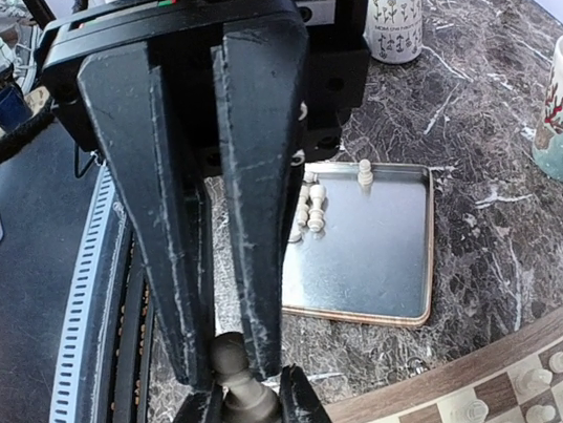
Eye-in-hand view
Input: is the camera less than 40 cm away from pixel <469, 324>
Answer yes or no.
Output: Yes.
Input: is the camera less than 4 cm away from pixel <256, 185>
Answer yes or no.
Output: No.
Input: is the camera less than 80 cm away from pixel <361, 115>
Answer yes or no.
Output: Yes.
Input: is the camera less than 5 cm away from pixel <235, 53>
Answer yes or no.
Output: No.
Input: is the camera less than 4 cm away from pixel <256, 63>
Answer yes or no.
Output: No.
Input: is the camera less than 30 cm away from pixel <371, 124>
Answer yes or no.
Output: No.
